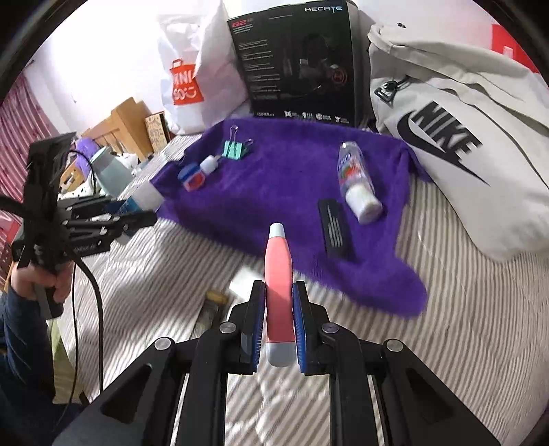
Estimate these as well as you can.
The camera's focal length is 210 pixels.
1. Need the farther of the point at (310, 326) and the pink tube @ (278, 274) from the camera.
the pink tube @ (278, 274)
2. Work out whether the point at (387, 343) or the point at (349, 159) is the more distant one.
the point at (349, 159)
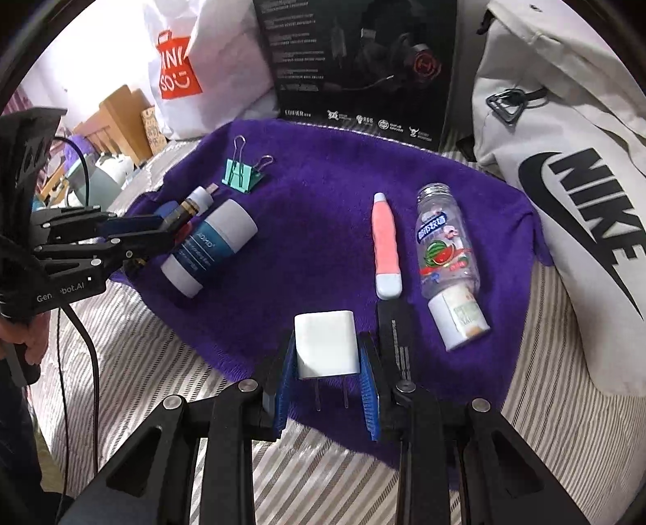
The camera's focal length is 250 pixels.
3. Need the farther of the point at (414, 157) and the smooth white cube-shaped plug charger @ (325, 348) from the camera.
the point at (414, 157)
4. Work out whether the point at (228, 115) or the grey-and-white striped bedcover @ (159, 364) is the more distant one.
the point at (228, 115)
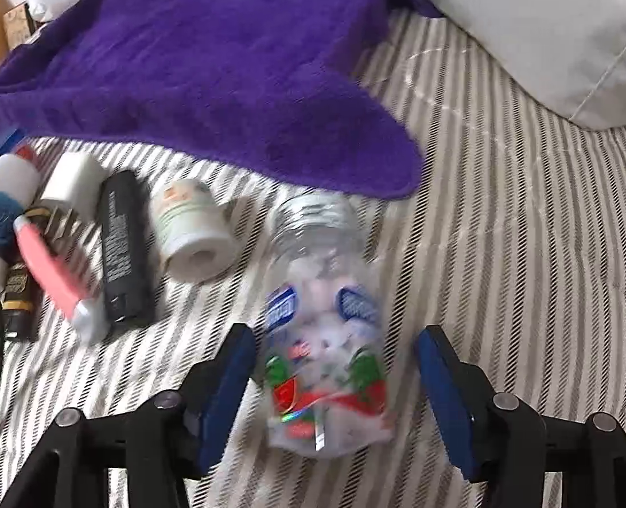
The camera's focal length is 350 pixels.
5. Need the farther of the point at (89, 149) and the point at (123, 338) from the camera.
the point at (89, 149)
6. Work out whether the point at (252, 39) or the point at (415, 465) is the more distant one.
the point at (252, 39)
